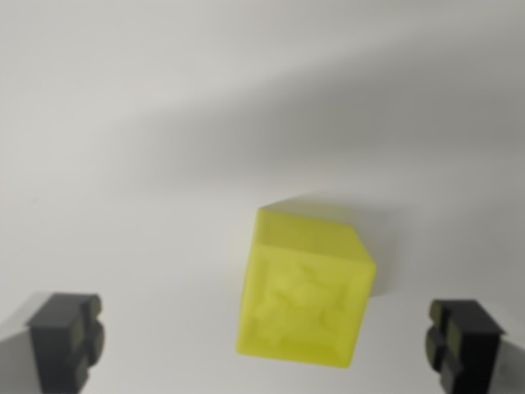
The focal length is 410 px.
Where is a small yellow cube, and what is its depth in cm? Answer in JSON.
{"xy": [310, 271], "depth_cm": 18.3}
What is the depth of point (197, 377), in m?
0.264
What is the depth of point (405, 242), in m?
0.238
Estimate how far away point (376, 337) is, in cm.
25.7
